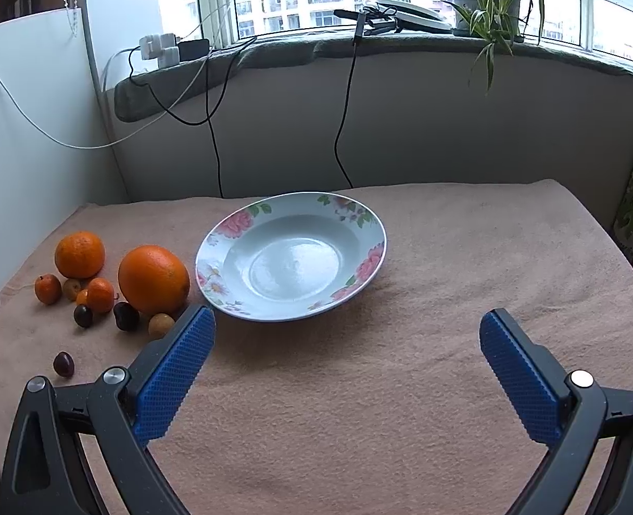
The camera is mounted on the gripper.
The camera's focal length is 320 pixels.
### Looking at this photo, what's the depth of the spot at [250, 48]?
42.8 cm

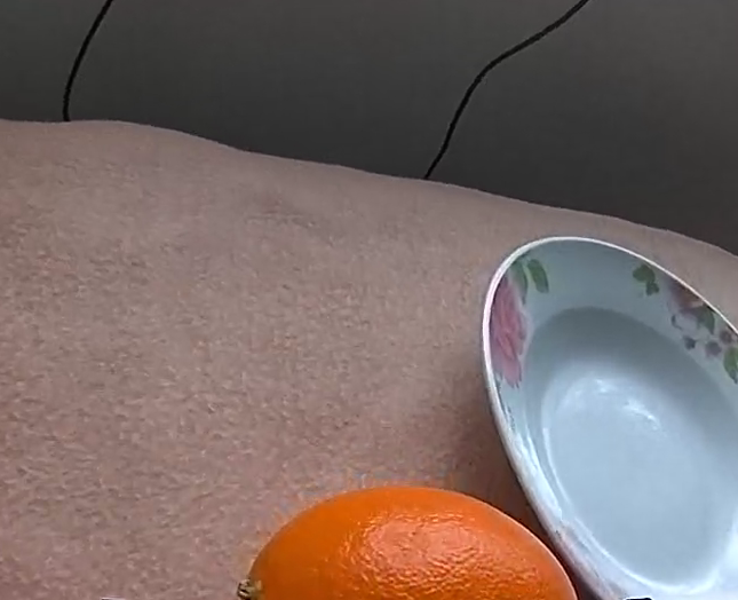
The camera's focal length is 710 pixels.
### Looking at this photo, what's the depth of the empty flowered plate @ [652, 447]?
25.6 cm

